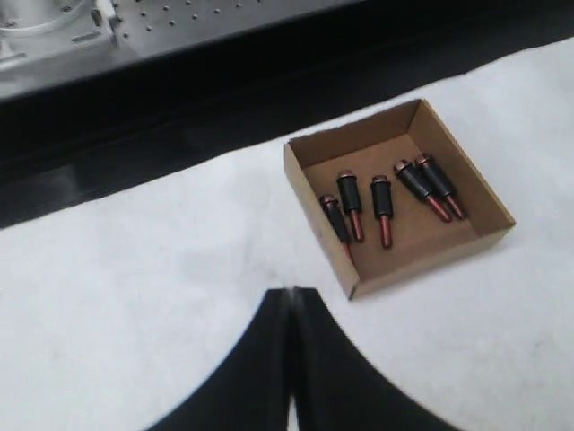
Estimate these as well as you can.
width of the cardboard box at (368, 145) less than 10 inches? Yes.
The white cloth at (130, 289) is the target. Which way does the cardboard box at (368, 145) have to move in the image to reach it, right or left? left
In the image, to move the white cloth at (130, 289) to the cardboard box at (368, 145), is the direction down or up? up
